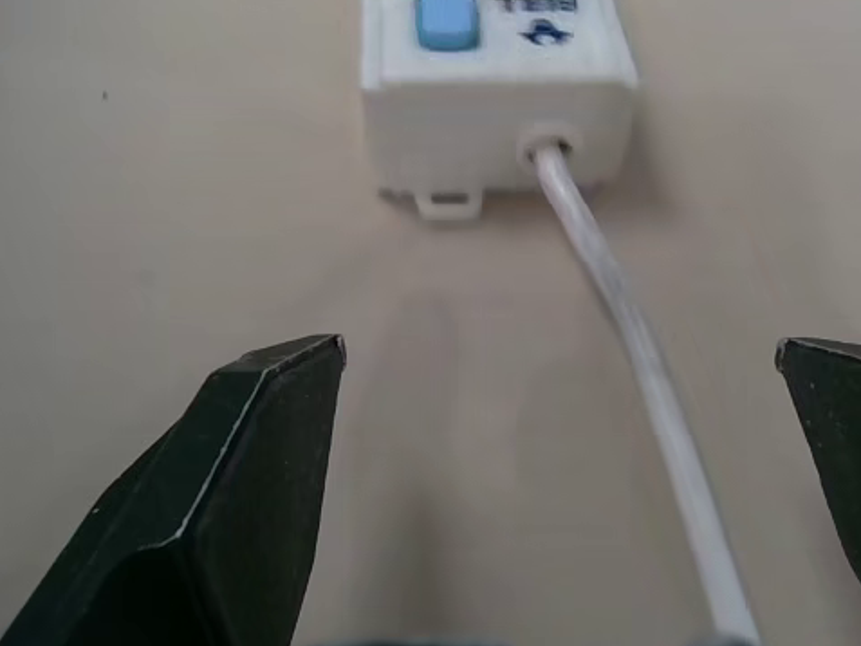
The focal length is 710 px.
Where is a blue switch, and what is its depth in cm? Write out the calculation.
Location: (446, 6)
Edge pixels: (416, 18), (479, 18)
Apparent size = 479 − 416 = 63 px
True size ≈ 1.3 cm
Depth = focal length × true size / apparent size = 710 × 1.3 / 63 = 14.7 cm
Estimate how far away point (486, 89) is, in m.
0.138
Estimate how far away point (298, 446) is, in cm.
8.1
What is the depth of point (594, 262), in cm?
14.2
